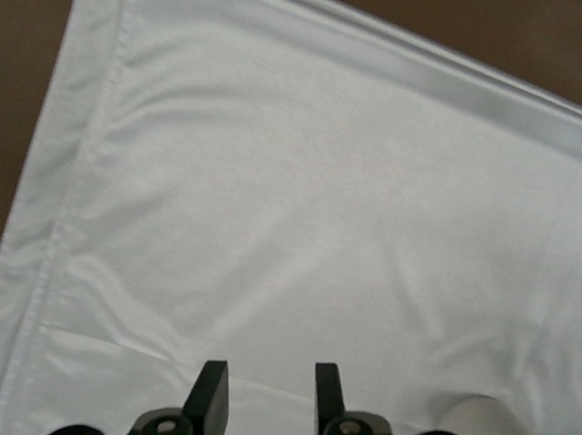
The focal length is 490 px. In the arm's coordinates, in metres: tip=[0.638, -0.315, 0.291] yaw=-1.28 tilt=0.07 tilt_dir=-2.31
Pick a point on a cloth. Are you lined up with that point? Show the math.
Cloth: pixel (275, 184)
Where the gripper would land: (278, 240)
Offset right in the picture ≈ 0.000 m
Offset up in the picture ≈ 0.052 m
Picture right, in the arm's axes = (cos(yaw), sin(yaw)) = (cos(-1.28), sin(-1.28)) = (0.287, -0.958)
Picture up, in the arm's axes = (-sin(yaw), cos(yaw)) = (0.958, 0.287)
Move = offset right × picture right + offset up × picture up = 0.000 × (0.287, -0.958) + 0.052 × (0.958, 0.287) = (0.050, 0.015) m
New position = tip + move = (0.638, -0.315) + (0.050, 0.015) = (0.688, -0.300) m
Distance to move = √(0.050² + 0.015²) = 0.052 m
Lined up (within 0.02 m)? 0.052 ≥ 0.02, so no
